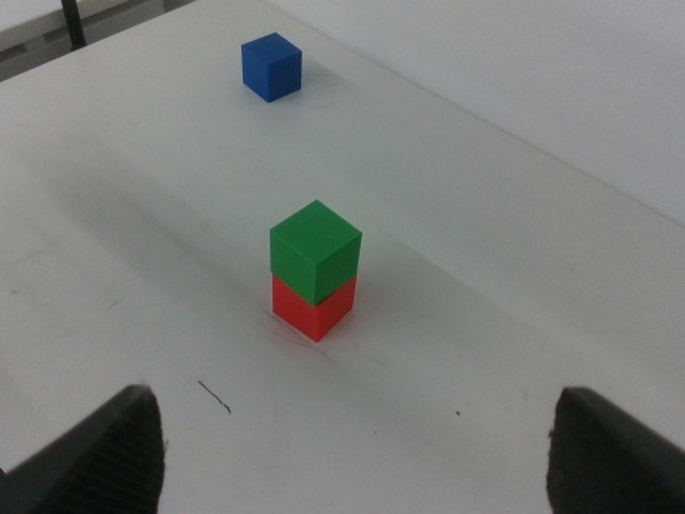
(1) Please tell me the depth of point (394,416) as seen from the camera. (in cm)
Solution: 50.7
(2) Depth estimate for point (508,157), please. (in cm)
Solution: 71.5
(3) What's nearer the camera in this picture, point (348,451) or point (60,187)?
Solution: point (348,451)
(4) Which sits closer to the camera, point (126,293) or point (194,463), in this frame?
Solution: point (194,463)
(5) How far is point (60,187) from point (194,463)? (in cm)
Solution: 32.6
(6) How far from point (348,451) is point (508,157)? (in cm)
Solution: 38.7
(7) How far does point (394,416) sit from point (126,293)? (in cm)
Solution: 25.5
